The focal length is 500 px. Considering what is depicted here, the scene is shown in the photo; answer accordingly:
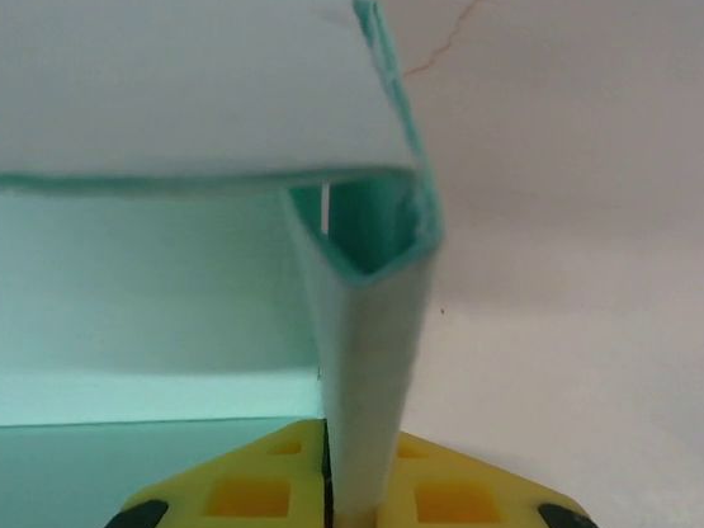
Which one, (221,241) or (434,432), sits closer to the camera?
(221,241)

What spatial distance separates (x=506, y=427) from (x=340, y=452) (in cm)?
8.3

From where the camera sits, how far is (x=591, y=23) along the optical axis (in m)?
0.11

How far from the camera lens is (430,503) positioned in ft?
0.23

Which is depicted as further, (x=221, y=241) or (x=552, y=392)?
(x=552, y=392)

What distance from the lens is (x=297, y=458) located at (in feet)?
0.25

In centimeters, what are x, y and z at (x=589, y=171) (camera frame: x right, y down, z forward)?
(5.7, -2.2, 12.1)

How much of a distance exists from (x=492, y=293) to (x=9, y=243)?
0.352 ft

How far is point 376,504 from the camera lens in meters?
0.07

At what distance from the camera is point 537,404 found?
0.13 m

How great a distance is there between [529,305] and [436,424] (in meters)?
0.04

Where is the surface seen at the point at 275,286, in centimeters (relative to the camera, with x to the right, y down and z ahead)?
(-1.7, 0.5, 11.0)

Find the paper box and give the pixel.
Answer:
(146, 93)

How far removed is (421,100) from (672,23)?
62 mm

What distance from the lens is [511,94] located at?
0.12 m

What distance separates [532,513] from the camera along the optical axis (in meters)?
0.06

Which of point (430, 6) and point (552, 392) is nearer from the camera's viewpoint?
point (430, 6)

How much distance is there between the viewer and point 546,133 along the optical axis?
0.12 metres
